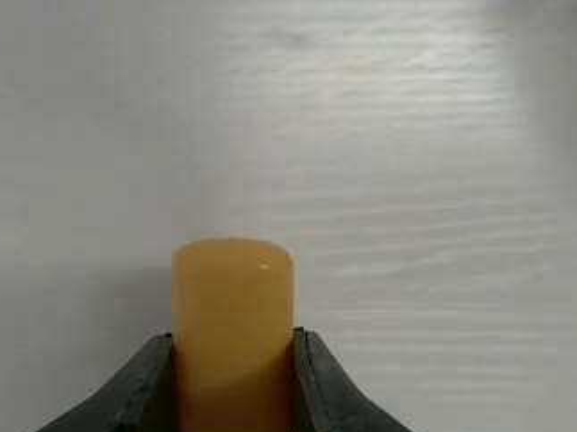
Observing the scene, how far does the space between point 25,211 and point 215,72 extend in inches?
2.49

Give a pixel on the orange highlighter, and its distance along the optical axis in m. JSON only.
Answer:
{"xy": [231, 318], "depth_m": 0.129}

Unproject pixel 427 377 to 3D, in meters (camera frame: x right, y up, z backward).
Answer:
(0.039, -0.046, -0.198)

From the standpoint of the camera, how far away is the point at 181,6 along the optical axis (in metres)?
0.190

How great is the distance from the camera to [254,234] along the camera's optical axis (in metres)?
0.193

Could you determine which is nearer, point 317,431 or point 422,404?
point 317,431

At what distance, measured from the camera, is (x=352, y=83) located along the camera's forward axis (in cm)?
19.4

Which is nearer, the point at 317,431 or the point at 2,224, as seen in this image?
the point at 317,431

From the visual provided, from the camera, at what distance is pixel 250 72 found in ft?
0.629

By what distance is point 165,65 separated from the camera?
0.190 metres

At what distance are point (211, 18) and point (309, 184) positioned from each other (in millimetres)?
51

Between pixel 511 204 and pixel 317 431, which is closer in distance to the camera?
pixel 317 431

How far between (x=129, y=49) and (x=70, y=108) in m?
0.022

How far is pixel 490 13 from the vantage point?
196 millimetres

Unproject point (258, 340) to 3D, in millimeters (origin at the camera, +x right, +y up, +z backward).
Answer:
(-6, -23, -130)

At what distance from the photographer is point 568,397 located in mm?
201

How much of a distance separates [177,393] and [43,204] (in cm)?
8.1

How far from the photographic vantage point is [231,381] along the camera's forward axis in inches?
5.12
